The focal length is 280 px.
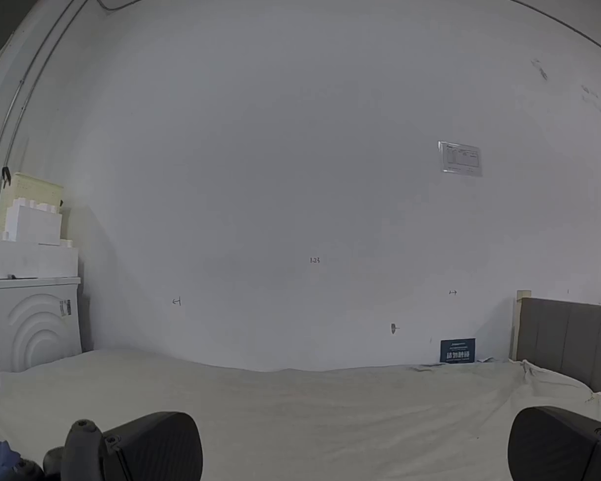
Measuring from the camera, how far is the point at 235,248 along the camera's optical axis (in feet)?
3.970

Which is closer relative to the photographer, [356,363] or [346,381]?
[346,381]

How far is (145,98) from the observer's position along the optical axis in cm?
139.1

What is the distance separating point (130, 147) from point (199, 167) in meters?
0.513

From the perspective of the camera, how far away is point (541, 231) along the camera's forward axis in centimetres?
105.6

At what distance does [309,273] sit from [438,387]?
67.5 centimetres

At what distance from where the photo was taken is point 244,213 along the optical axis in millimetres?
1224

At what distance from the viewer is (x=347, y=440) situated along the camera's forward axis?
522 mm

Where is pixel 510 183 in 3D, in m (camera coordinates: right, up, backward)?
(1.024, 0.324, -1.108)

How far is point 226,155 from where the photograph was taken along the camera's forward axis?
1.268 m

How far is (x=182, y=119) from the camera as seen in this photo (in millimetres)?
1327

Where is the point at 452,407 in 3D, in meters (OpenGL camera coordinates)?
(0.413, -0.469, -0.604)

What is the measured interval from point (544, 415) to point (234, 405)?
33.01 inches

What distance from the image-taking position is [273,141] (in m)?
1.251

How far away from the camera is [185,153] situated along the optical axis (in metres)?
1.297

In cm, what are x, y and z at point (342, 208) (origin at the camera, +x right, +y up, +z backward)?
(17.5, 14.0, -118.1)

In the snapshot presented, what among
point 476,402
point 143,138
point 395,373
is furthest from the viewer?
point 143,138

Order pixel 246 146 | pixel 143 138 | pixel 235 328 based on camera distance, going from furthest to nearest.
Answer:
pixel 143 138, pixel 246 146, pixel 235 328

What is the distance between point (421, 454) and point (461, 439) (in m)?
0.112

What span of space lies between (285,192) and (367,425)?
3.109ft

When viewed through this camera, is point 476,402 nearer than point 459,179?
Yes

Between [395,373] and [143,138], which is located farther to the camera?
[143,138]

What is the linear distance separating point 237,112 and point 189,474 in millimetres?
1440
